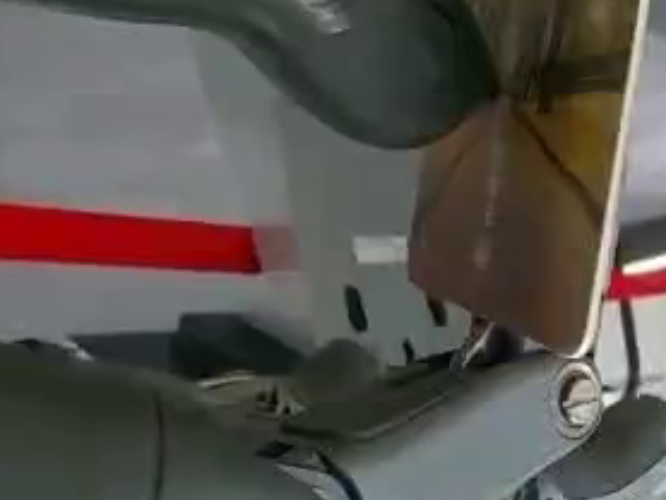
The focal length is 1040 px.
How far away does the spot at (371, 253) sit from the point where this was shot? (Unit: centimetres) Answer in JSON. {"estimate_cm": 102.9}
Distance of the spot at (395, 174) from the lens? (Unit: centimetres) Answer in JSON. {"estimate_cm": 104.2}
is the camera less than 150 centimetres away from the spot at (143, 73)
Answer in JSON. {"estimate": false}
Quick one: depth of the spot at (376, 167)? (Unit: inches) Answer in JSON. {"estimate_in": 41.0}
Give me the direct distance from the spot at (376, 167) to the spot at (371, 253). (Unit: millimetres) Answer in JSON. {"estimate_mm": 87}
